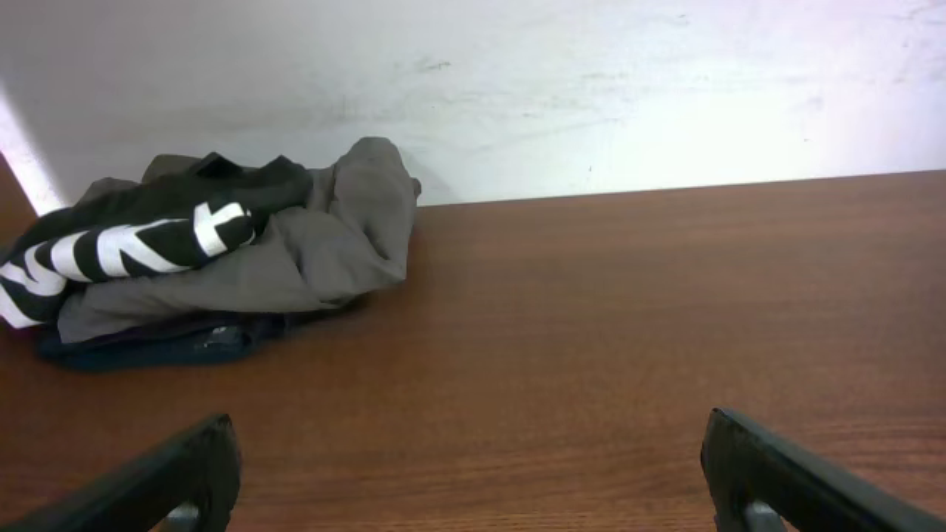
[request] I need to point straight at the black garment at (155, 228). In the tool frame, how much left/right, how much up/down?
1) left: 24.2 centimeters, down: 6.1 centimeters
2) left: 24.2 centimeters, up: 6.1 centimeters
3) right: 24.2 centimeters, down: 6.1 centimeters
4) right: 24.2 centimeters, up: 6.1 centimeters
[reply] 1
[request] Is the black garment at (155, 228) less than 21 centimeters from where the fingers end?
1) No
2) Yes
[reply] 1
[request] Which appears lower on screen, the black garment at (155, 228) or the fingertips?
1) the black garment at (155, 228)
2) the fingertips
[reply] 2
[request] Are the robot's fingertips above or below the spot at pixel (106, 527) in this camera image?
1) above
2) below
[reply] 1
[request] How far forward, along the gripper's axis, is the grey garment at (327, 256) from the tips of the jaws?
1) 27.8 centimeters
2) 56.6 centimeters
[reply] 1
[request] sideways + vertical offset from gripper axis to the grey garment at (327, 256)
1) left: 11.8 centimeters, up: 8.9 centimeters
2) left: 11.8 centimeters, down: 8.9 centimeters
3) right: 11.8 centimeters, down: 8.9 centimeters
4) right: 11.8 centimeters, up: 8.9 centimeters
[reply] 2
